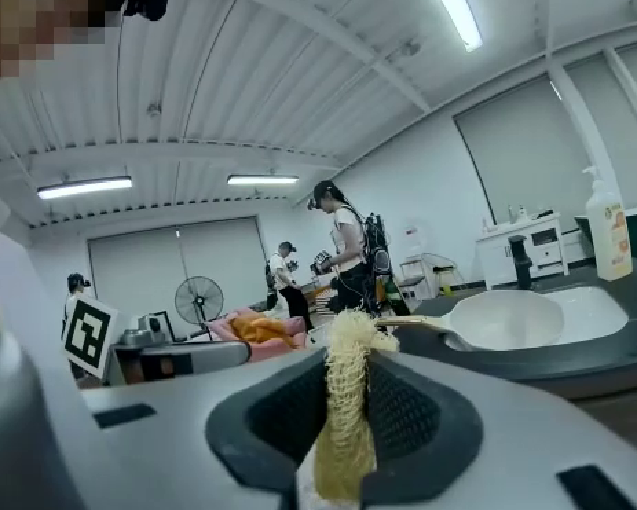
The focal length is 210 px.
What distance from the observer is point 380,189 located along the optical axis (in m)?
3.618

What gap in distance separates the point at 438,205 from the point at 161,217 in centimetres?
512.1

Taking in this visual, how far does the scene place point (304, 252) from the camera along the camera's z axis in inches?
218.80

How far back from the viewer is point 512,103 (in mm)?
1724

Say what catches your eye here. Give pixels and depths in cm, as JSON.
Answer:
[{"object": "yellow scrubber", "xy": [344, 415], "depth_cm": 8.8}]

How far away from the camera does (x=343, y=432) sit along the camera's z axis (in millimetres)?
88

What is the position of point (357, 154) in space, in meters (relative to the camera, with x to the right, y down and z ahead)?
(0.701, -1.930, 3.677)

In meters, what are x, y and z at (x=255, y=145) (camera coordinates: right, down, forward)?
(-0.979, -1.624, 2.871)

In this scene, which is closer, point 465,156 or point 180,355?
point 180,355

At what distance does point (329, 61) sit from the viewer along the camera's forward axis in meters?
1.648

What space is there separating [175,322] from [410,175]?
513.0cm

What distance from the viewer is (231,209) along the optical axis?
4.628 metres

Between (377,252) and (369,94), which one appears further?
(369,94)

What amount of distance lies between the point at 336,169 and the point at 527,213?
3389 mm

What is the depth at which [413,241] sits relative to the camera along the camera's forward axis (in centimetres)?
318.7

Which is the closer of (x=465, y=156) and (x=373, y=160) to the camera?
(x=465, y=156)

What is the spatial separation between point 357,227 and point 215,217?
3.962 metres

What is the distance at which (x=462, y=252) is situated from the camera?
2.695 m
